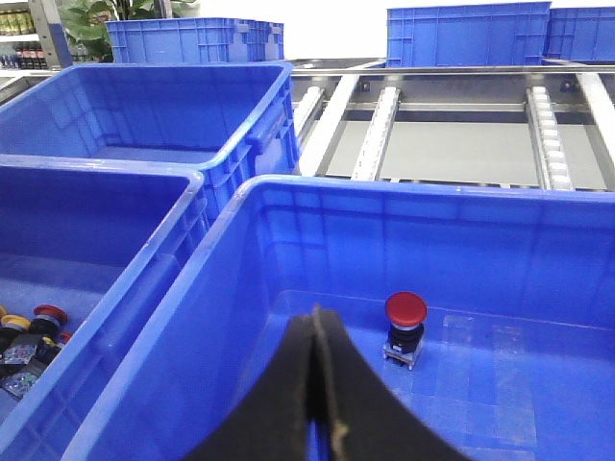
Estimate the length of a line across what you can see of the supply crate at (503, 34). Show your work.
Actual size ≈ 41.8 cm
Opposite edges: (389, 36), (546, 33)
Size in pixels = √((546 - 389)² + (36 - 33)²) = 157 px
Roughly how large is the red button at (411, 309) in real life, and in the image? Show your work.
Actual size ≈ 3.6 cm
Opposite edges: (386, 309), (426, 309)
Size in pixels = 426 - 386 = 40 px
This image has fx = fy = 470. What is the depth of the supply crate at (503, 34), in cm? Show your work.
Distance = focal length · actual size / size in pixels = 470 · 41.8 / 157 = 125.1 cm
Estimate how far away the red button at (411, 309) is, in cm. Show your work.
Distance = focal length · actual size / size in pixels = 470 · 3.6 / 40 = 42.3 cm
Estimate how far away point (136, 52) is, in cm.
161.8
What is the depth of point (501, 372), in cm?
46.6
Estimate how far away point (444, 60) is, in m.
1.380
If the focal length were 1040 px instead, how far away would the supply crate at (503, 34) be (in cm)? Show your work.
Distance = focal length · actual size / size in pixels = 1040 · 41.8 / 157 = 276.9 cm
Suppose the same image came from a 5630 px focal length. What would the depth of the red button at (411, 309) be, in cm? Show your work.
Distance = focal length · actual size / size in pixels = 5630 · 3.6 / 40 = 506.7 cm
